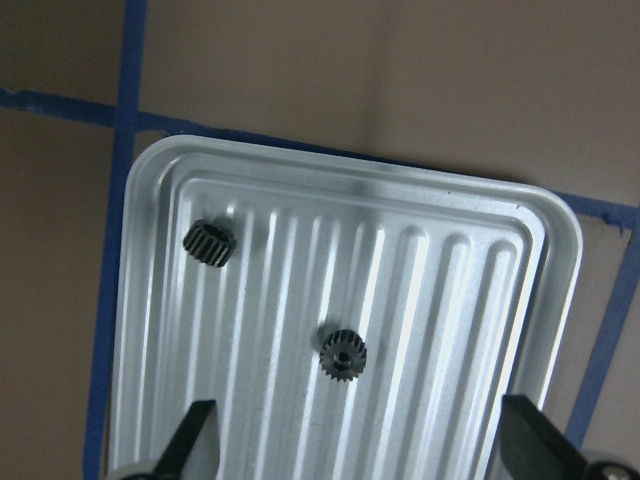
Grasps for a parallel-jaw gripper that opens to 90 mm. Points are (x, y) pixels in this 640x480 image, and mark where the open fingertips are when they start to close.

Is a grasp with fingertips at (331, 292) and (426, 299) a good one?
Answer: No

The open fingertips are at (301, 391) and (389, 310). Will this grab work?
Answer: Yes

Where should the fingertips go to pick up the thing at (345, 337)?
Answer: [[297, 346], [388, 354]]

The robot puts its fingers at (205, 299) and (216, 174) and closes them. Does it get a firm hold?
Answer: Yes

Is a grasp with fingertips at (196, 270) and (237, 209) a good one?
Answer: Yes

